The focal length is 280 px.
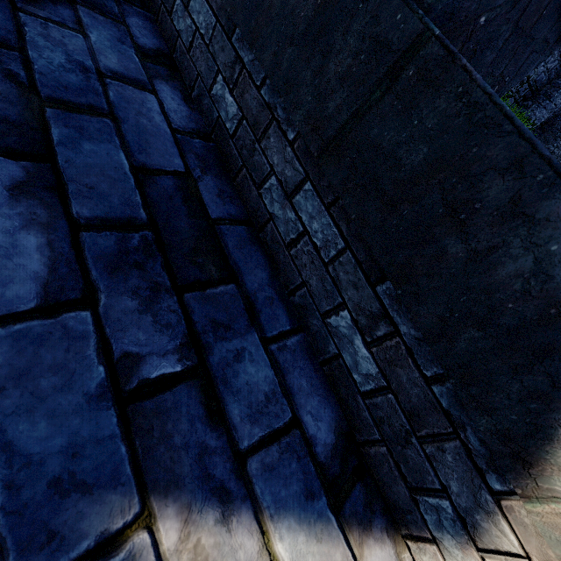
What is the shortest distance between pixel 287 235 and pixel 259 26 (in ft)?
3.25

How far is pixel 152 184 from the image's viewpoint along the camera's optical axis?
4.31 feet

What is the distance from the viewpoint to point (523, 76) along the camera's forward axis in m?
1.75

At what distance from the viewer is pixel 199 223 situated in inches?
53.8

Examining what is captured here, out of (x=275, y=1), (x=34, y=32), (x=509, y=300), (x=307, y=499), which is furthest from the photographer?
(x=34, y=32)

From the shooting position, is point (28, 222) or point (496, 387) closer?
point (496, 387)

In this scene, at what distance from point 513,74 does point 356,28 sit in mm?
1351

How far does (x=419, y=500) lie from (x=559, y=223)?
1.07 m

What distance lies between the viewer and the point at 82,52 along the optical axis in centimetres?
145

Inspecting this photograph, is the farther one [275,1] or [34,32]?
[34,32]

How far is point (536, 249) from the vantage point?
74 centimetres

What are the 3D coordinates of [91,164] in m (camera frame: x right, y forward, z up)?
(-0.78, 1.15, 0.48)

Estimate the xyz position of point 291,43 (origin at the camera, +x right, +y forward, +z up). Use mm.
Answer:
(47, 1212, 1024)

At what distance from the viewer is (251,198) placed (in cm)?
155

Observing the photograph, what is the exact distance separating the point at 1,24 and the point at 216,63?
37.6 inches

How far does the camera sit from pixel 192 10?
1718mm

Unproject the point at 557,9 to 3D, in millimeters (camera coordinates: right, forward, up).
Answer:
(1334, 1354, 1309)

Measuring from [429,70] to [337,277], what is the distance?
29.6 inches

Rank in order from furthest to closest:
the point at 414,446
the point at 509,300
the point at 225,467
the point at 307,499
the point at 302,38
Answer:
the point at 302,38 → the point at 414,446 → the point at 307,499 → the point at 225,467 → the point at 509,300

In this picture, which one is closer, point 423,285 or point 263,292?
point 423,285

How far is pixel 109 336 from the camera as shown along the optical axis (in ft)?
2.96

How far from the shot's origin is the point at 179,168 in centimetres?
146

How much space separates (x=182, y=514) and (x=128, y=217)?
1.03 meters
